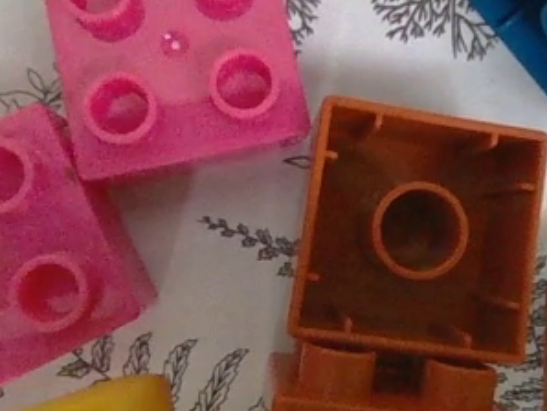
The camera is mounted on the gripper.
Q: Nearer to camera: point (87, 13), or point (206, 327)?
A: point (87, 13)
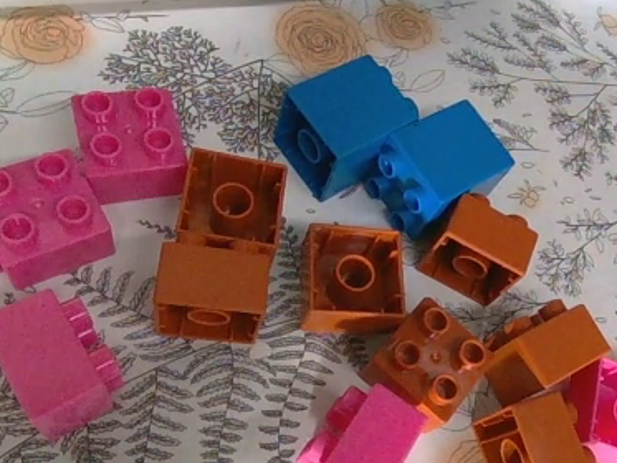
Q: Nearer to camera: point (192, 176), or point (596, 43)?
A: point (192, 176)
